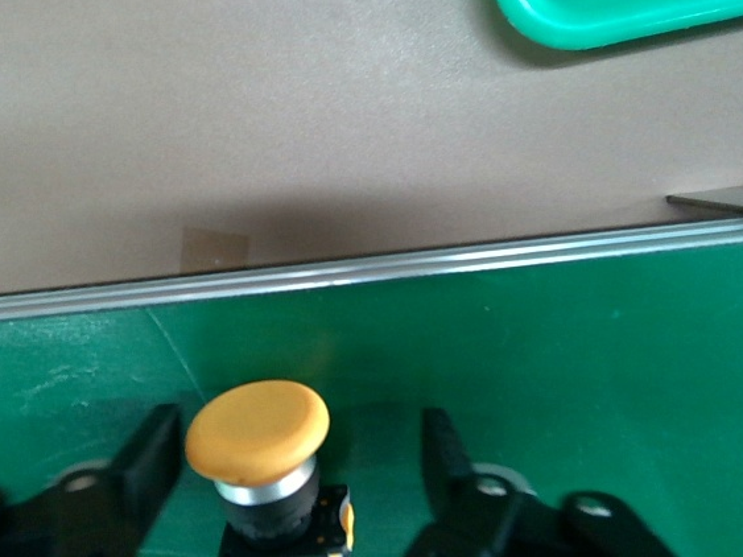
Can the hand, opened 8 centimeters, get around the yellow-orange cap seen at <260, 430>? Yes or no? yes
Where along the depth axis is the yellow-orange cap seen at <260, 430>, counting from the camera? 12.8 centimeters
